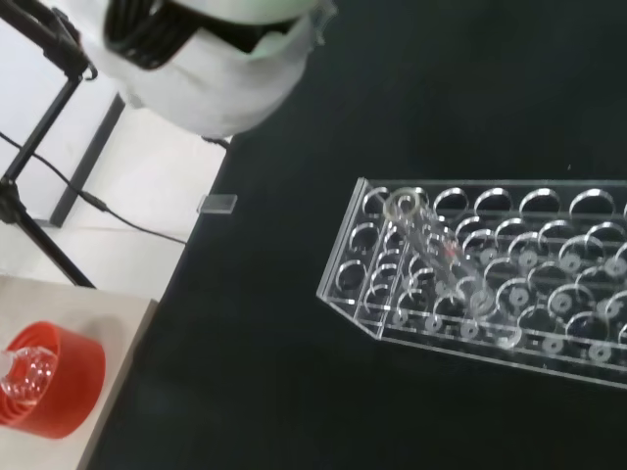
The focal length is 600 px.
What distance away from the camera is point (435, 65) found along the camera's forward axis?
48.9 centimetres

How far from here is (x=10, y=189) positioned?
2.119 ft

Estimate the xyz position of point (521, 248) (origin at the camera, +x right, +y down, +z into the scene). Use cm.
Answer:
(12.0, 0.7, 35.2)

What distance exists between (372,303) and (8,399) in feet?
1.107

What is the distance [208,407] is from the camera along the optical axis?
44.1 cm

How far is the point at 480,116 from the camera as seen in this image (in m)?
0.438

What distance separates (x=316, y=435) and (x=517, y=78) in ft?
0.939

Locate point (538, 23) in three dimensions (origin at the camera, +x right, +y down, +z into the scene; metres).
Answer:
(0.166, -0.160, 0.452)

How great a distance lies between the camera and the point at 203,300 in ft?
1.643

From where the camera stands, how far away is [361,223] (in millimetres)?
356

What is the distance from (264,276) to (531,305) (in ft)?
0.695

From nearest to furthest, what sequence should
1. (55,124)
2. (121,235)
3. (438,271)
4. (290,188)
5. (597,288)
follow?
(438,271) < (597,288) < (290,188) < (121,235) < (55,124)

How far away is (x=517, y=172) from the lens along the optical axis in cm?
39.7

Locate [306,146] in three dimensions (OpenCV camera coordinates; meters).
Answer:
(-0.009, -0.079, 0.527)

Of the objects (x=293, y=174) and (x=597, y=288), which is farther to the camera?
(x=293, y=174)

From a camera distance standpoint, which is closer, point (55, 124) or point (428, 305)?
point (428, 305)

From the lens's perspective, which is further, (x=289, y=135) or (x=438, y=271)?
(x=289, y=135)

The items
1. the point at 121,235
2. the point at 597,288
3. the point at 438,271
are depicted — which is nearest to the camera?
the point at 438,271

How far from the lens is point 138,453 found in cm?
45.6

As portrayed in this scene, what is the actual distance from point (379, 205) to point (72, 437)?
340 mm

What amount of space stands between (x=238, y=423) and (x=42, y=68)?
1948 millimetres

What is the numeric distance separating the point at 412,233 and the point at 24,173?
2.043 meters

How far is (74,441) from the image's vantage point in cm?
50.5
